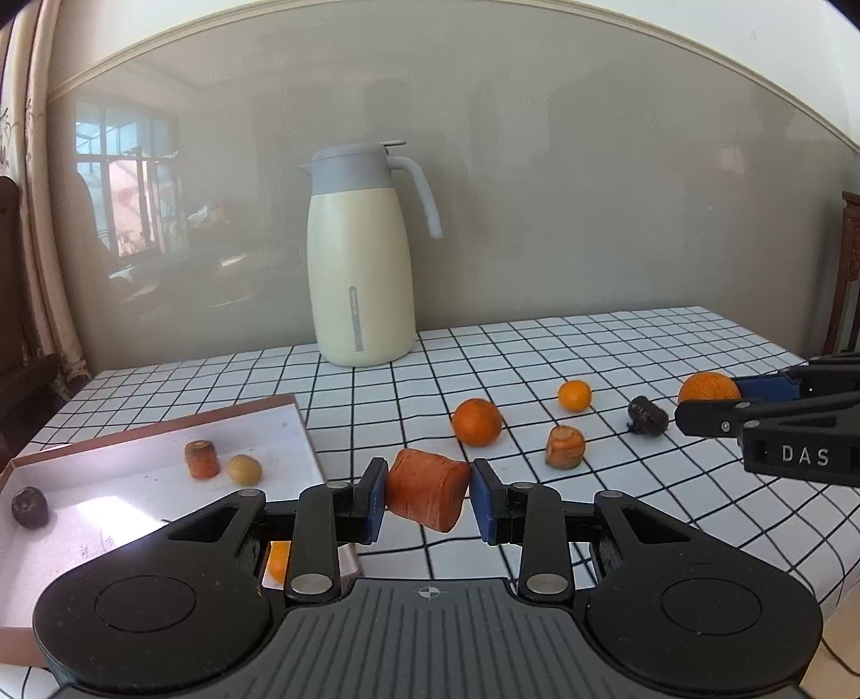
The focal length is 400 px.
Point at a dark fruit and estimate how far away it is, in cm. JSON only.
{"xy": [649, 418], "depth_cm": 30.6}
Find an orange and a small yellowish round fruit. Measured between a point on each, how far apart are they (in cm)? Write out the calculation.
Orange: pixel (476, 421), depth ≈ 32.0 cm
Small yellowish round fruit: pixel (246, 471), depth ≈ 28.0 cm
Difference in the image plane ≈ 18.2 cm
Depth difference = 32.0 − 28.0 = 4.0 cm
Distance = √(difference in the image plane² + depth difference²) = √(18.2² + 4.0²) = 18.6 cm
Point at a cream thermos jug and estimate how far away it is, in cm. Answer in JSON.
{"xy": [359, 268], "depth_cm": 43.9}
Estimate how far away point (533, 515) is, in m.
0.09
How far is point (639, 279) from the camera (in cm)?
64.1
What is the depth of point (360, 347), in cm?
47.2
